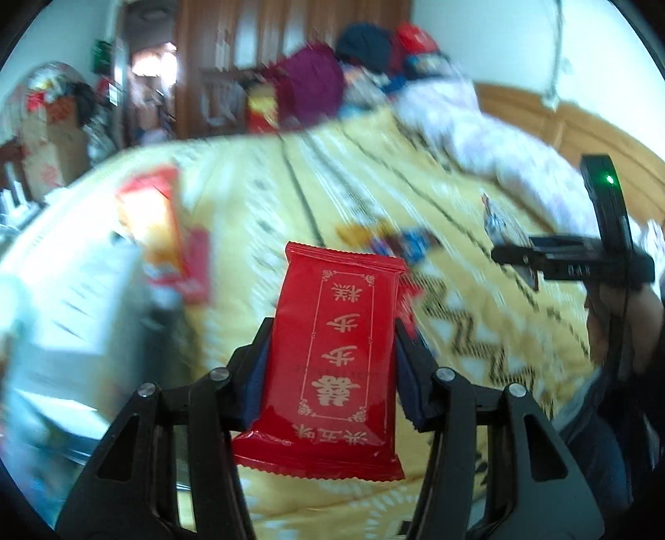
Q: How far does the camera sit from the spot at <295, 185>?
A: 62.6 centimeters
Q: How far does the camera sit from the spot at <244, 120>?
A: 163.0 centimeters
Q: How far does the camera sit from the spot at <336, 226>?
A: 49.6 centimeters
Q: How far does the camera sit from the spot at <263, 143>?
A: 97.3 centimeters
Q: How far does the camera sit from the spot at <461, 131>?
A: 75.3 centimeters
